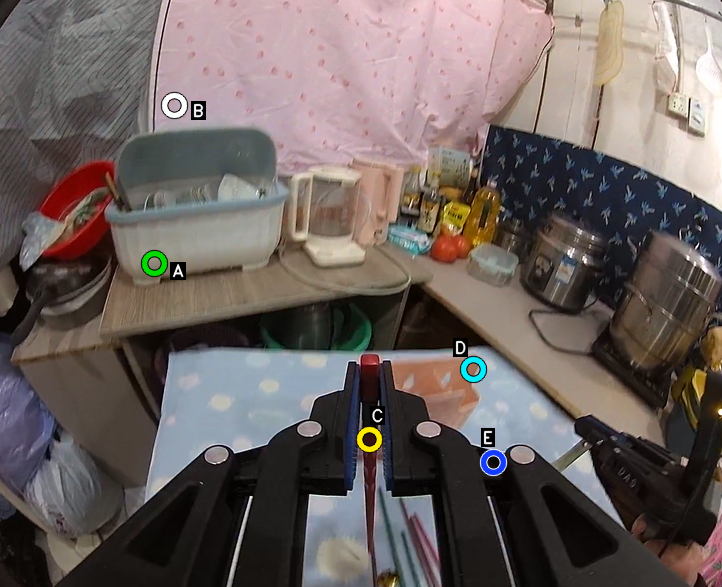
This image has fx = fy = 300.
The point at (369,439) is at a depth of 11.7 cm.
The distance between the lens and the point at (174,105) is 56.0 cm.
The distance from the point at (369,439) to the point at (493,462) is 6.3 cm.
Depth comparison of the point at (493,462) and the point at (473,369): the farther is the point at (473,369).
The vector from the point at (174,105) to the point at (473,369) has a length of 88.6 cm.
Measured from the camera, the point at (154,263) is 52.4 cm away.
